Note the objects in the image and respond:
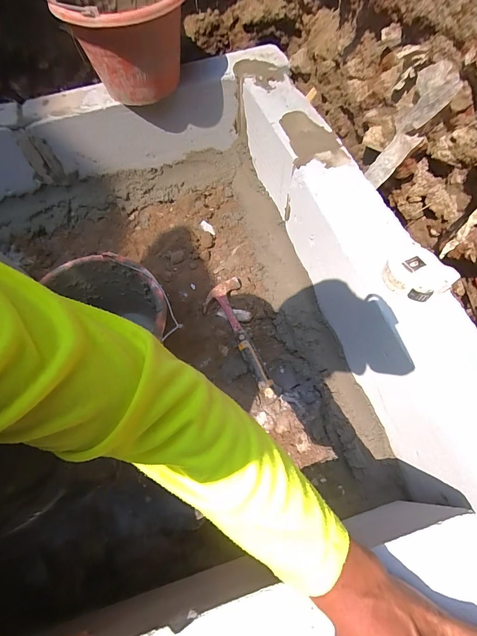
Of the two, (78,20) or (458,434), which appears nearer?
(458,434)

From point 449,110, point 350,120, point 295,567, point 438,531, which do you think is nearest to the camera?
point 295,567

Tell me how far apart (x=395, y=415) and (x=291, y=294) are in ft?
0.997

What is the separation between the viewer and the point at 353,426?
0.534 m

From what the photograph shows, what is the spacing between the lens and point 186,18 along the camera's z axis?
774 mm

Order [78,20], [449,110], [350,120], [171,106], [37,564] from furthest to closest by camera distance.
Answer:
[171,106] > [350,120] > [78,20] > [37,564] > [449,110]

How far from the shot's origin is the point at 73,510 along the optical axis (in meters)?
0.523

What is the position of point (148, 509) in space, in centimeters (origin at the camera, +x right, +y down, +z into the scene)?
(-13.6, 29.1, 47.8)

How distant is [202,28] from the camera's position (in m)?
0.803

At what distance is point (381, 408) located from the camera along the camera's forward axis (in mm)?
477

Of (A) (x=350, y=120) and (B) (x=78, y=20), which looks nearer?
(B) (x=78, y=20)

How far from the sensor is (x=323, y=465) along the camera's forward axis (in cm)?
56.8

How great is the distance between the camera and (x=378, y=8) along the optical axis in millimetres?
502

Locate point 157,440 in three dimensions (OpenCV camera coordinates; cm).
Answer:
(-5.4, 8.2, 21.0)

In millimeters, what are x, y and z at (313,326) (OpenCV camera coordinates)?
(147, 18, 618)

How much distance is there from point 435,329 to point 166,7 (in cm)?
70.4

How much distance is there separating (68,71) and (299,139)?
2.114 ft

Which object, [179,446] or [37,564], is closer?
[179,446]

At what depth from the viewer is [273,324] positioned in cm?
68.2

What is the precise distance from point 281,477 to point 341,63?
0.761 m

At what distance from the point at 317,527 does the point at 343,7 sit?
31.86 inches

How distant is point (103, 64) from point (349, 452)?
84.2cm

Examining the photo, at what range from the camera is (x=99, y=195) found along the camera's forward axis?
80.6cm
